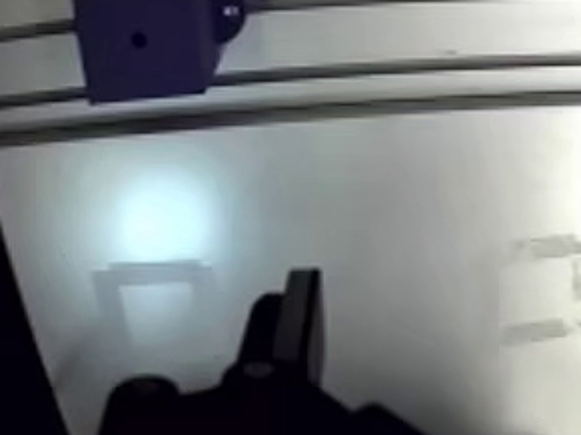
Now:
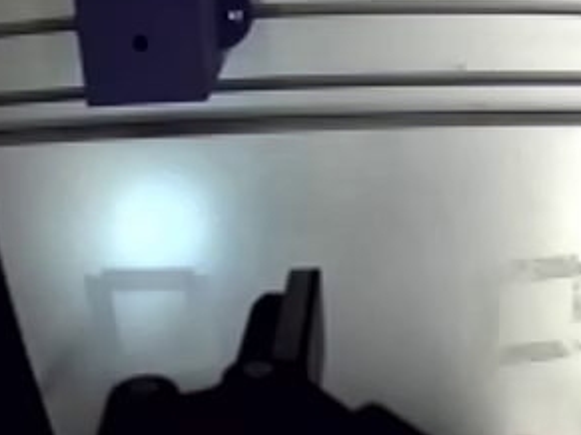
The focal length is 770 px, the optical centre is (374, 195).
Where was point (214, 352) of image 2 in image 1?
[221, 343]
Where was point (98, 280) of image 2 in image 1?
[106, 275]
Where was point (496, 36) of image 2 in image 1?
[486, 22]
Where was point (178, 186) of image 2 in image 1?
[181, 180]
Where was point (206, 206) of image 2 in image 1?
[209, 198]
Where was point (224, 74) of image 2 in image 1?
[221, 69]
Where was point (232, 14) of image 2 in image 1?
[228, 10]
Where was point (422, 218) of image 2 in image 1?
[420, 203]
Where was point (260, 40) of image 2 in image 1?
[255, 35]
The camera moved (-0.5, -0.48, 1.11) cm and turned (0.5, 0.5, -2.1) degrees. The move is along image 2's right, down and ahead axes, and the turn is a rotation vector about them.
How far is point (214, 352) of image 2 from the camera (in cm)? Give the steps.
In image 1: (221, 343)
Lens distortion: small
With the camera's turn undone = (221, 343) rotated by (-0.5, -0.5, 2.1) degrees = (208, 344)
Disparity in y = 344 - 352 = -8 px, too small to triangulate
Estimated depth ≈ 59.2 cm
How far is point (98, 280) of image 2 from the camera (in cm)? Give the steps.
In image 1: (106, 275)
Lens distortion: too large to triangulate
Estimated depth ≈ 55.3 cm
